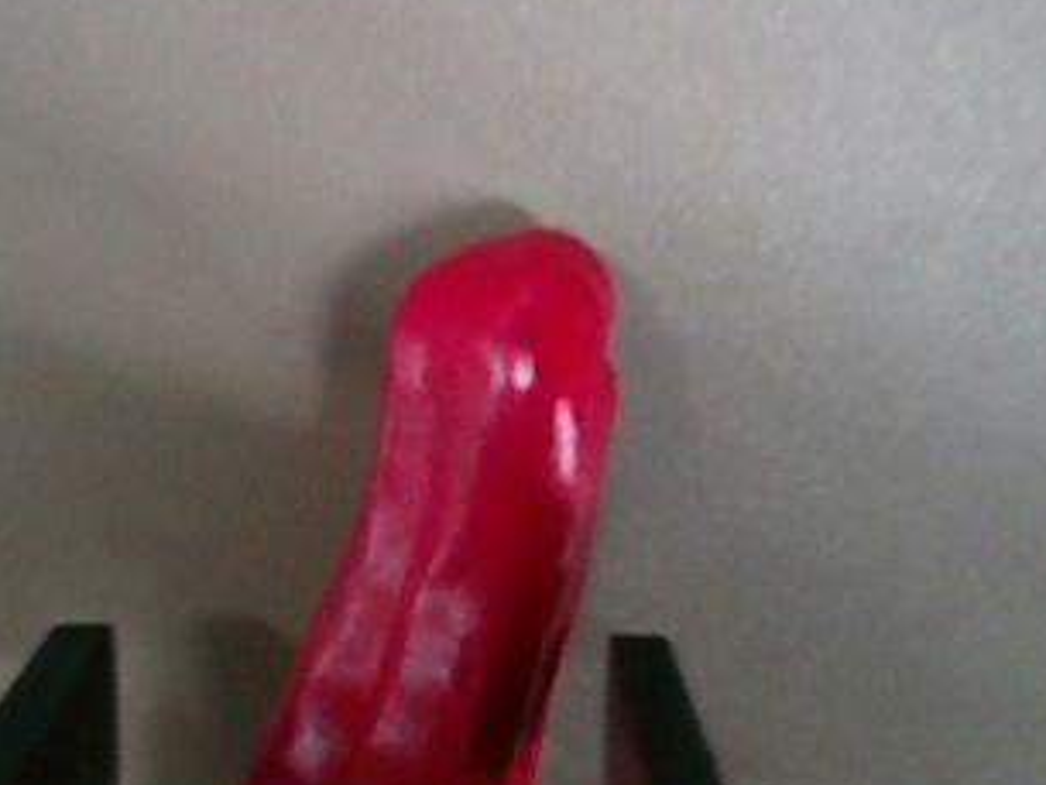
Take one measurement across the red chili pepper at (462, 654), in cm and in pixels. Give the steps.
Actual size ≈ 2.7 cm
Edges: (312, 627), (555, 672)
Size in the image = sqrt((555 - 312)^2 + (672 - 627)^2) = 247 px
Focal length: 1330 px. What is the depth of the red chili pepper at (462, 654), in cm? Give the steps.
Depth = focal length * actual size / size in the image = 1330 * 2.7 / 247 = 14.5 cm
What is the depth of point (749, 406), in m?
0.17
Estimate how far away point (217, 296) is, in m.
0.16
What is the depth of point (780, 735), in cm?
17.8
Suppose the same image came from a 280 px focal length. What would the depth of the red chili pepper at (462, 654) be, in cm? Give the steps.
Depth = focal length * actual size / size in the image = 280 * 2.7 / 247 = 3.1 cm
